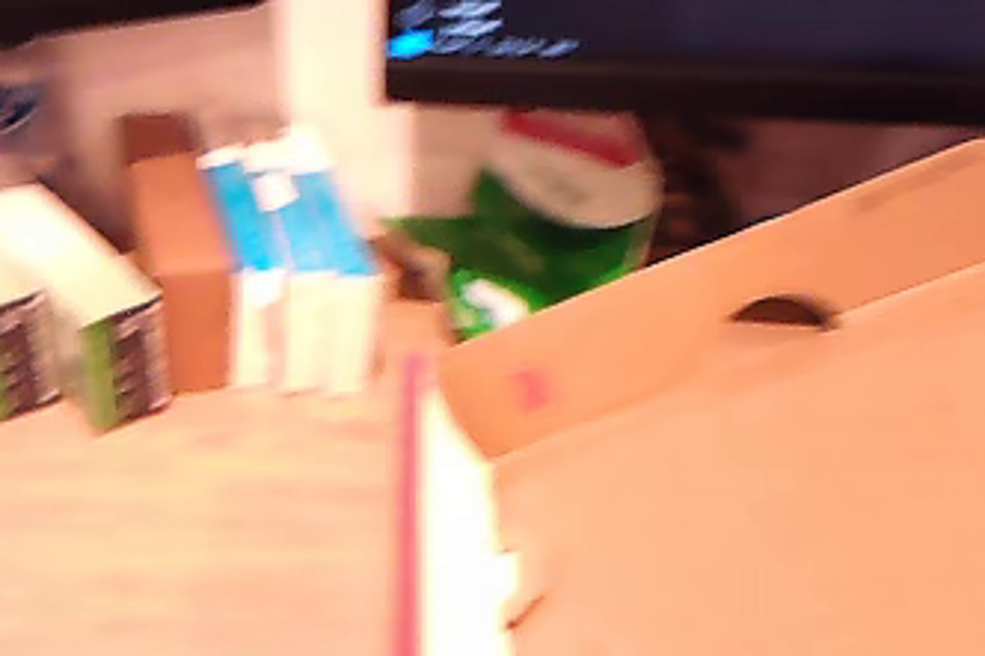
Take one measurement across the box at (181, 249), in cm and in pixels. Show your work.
True size ≈ 3.3 cm
Edges: (141, 261), (224, 237)
Size in the image = sqrt((224 - 141)^2 + (261 - 237)^2) = 86 px
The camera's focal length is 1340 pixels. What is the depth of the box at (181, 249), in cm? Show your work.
Depth = focal length * true size / size in the image = 1340 * 3.3 / 86 = 51.4 cm
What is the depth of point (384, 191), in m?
0.629
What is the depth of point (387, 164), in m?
0.622
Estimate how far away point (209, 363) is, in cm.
51.2
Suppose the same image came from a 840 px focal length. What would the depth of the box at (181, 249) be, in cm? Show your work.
Depth = focal length * true size / size in the image = 840 * 3.3 / 86 = 32.2 cm
